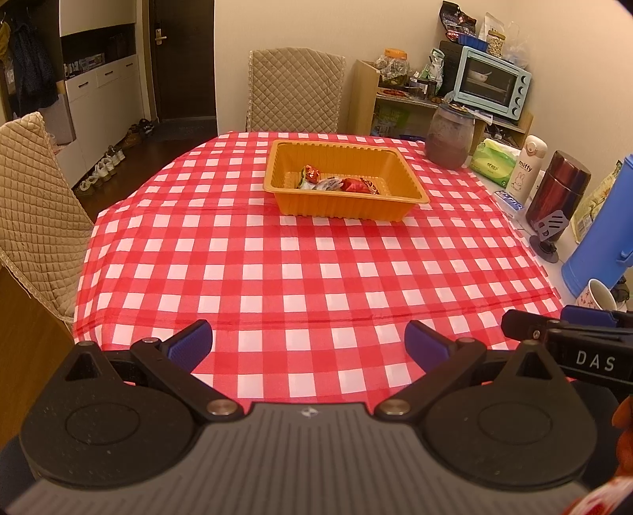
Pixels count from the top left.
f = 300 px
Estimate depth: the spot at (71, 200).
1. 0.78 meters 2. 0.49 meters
1.
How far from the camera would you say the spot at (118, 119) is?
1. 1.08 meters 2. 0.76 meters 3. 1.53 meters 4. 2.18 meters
4.
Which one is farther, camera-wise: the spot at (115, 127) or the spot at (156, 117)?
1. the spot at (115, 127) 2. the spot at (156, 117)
2.
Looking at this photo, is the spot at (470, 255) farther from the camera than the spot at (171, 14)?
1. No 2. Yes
1.
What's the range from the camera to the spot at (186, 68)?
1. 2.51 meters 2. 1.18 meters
1.
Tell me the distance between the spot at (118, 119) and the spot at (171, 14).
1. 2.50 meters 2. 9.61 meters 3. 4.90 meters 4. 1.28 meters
4.
